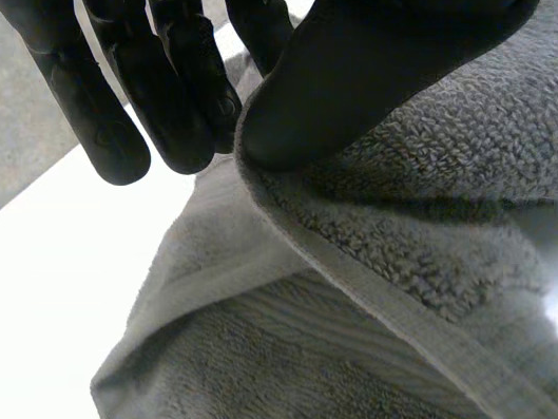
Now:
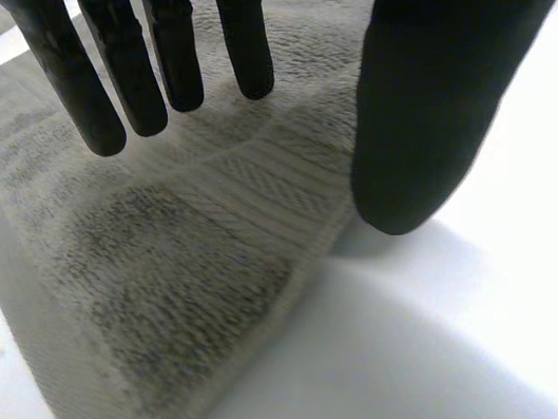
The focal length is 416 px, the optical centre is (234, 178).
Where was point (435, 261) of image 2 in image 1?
out of view
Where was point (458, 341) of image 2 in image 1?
out of view
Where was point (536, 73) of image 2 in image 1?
out of view
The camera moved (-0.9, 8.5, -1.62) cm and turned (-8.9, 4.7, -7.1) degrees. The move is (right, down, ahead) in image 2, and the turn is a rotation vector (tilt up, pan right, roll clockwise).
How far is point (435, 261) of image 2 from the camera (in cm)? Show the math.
Same point in image 1: out of view, so can't triangulate
Depth by eye ≈ 10.5 cm
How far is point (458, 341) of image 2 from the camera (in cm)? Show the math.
Same point in image 1: out of view, so can't triangulate
Depth by eye ≈ 9.1 cm
